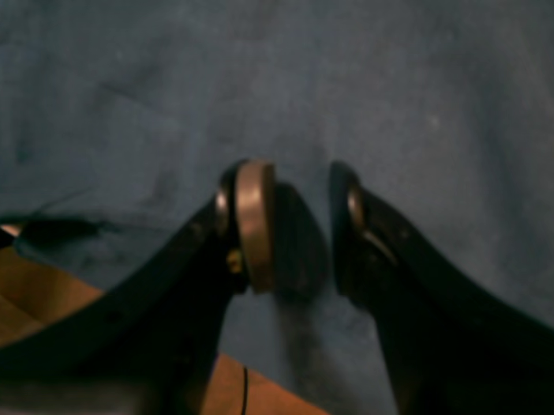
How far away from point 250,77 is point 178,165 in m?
0.049

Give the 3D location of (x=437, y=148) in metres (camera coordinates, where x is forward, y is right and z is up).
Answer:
(0.107, 0.057, 0.021)

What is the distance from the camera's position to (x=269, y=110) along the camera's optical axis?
12.7cm

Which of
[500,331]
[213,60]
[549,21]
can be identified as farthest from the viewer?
[213,60]

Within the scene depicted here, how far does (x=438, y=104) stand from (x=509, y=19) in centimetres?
3.0

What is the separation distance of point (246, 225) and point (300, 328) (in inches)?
2.84

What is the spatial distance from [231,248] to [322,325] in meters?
0.067

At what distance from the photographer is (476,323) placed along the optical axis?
50mm

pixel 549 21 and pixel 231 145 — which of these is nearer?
pixel 549 21

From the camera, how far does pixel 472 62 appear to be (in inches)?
3.84

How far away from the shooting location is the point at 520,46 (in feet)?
0.298

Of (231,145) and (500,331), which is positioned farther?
(231,145)

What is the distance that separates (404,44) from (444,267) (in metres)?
0.080

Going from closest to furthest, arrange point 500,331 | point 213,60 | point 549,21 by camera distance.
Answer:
point 500,331 < point 549,21 < point 213,60

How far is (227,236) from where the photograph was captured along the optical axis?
3.33 inches

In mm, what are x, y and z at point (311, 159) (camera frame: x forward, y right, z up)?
(123, 14, 19)

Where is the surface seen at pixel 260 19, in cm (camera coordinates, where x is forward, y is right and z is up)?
(12.0, -0.6, 7.1)

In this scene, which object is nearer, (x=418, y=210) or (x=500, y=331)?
(x=500, y=331)

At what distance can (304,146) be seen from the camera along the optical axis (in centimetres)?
12.4

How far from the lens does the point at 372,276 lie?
0.264ft

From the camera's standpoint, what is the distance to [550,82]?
9.0 cm

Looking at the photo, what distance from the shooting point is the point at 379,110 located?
0.112 m

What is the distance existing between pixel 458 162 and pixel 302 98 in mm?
61
